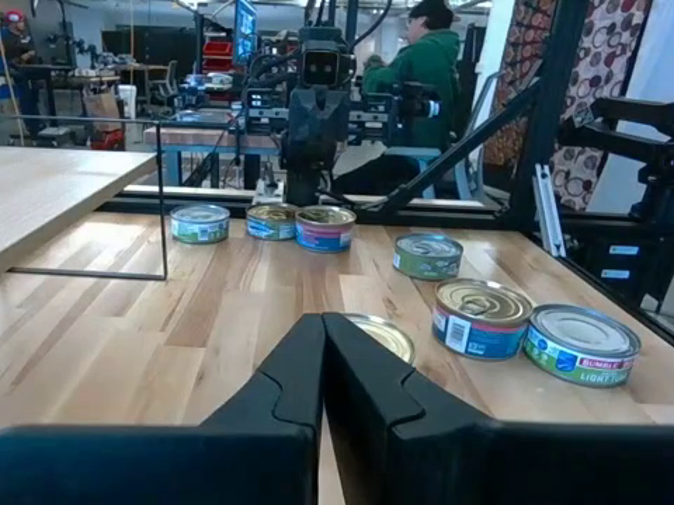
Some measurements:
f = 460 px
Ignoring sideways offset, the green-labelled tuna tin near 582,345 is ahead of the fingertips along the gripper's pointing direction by 23 cm.
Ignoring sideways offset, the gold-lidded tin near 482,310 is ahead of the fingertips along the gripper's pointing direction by 27 cm.
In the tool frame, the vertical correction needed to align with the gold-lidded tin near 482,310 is 13 cm down.
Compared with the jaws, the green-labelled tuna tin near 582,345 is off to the right.
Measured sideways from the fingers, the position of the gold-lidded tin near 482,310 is 17 cm to the right.
